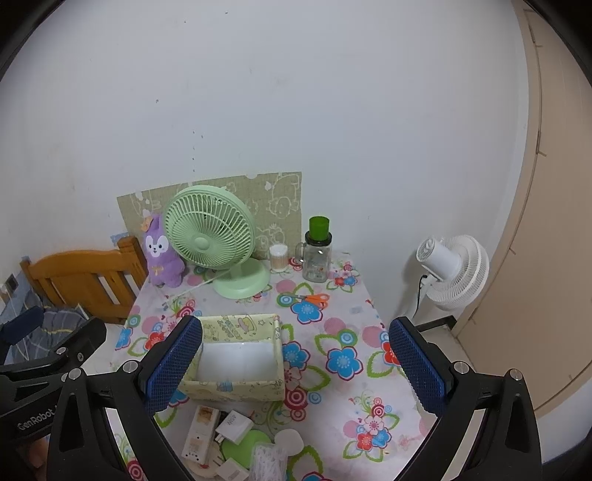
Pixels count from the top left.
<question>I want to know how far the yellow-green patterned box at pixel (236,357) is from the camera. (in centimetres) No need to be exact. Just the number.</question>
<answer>45</answer>
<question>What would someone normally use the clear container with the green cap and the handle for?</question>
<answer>It is normally used for holding drinks or other liquids.</answer>
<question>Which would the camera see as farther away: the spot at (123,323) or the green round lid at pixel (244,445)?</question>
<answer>spot at (123,323)</answer>
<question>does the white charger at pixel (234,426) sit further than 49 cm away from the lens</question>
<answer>No</answer>
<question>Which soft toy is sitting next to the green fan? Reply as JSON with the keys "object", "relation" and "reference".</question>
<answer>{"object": "purple plush toy", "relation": "next to", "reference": "green fan"}</answer>
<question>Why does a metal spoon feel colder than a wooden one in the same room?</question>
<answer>Metal conducts heat away from your hand faster than wood does.</answer>
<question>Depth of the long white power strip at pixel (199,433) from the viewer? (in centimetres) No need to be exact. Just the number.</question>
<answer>29</answer>
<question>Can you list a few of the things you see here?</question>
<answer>Fans, a plush toy, a patterned box, a jar, a wooden chair</answer>
